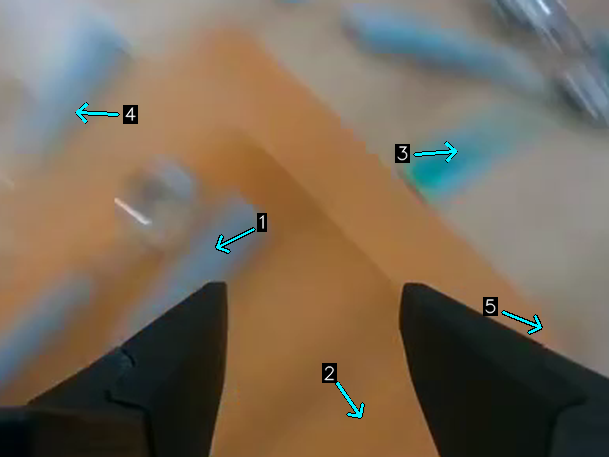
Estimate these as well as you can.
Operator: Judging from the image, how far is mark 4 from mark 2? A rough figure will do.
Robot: 21 centimetres
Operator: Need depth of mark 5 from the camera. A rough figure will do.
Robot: 24 centimetres
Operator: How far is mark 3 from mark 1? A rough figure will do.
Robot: 13 centimetres
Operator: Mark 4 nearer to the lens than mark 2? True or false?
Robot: false
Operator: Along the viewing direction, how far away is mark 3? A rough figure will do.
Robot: 26 centimetres
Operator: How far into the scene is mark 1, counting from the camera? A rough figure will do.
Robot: 24 centimetres
